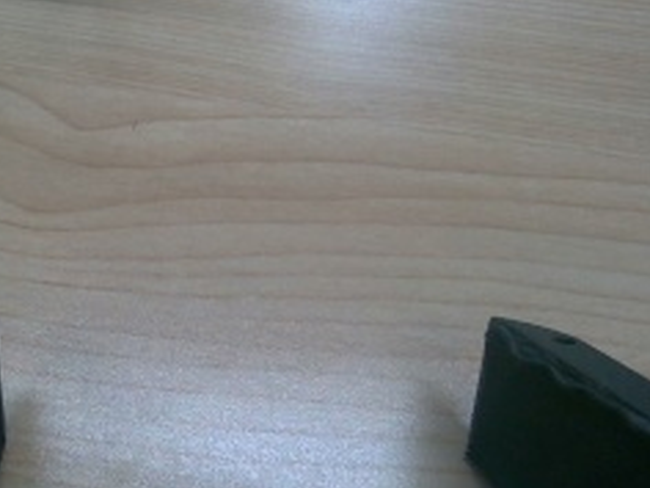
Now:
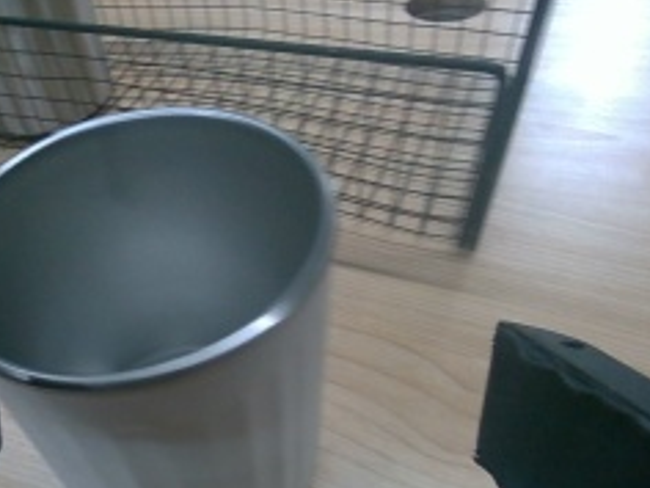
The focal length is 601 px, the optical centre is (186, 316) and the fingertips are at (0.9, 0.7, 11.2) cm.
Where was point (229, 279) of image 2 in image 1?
out of view
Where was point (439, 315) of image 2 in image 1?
[51, 37]
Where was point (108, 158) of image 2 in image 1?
out of view
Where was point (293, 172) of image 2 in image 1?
out of view
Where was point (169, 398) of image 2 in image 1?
out of view
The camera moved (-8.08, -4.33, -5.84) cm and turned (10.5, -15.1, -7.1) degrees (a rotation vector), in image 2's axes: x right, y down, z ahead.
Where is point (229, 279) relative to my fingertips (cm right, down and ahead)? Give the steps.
Same point in image 1: out of view, so can't triangulate
Estimated depth ~ 17.9 cm
Right of the camera = (x - centre x) * depth / focal length = (229 - 186) * 17.9 / 601 = 1.3 cm
Down from the camera = (y - centre y) * depth / focal length = (279 - 316) * 17.9 / 601 = -1.1 cm
From the fingertips = (right, down, depth) - fingertips = (1.3, -1.1, 17.9) - (0.9, 0.7, 11.2) = (0.4, -1.8, 6.7) cm
Between the fingers? no
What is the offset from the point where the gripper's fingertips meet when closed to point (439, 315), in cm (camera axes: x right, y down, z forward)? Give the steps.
Same point in image 1: (51, 37)
Lens distortion: small
Without the rotation = (51, 37) rotated by (-10.5, 15.1, 7.1) degrees = (241, 161)
Shift in x = 241 - 439 = -198 px
Pixels from centre = 241 - 186 = 55 px
Depth = (focal length * move right - pixels from centre * move ahead) / shift = (601 * (-8.08) - 55 * (-5.84)) / (-198) = (-4856.08 - (-321.2)) / (-198) = -4534.88 / (-198) = 22.9 cm
Right of the camera = (x - centre x) * depth / focal length = (439 - 186) * 22.9 / 601 = 9.6 cm
Down from the camera = (y - centre y) * depth / focal length = (315 - 316) * 22.9 / 601 = 0.0 cm
From the fingertips = (right, down, depth) - fingertips = (9.6, 0.0, 22.9) - (0.9, 0.7, 11.2) = (8.7, -0.7, 11.7) cm
Between the fingers? no
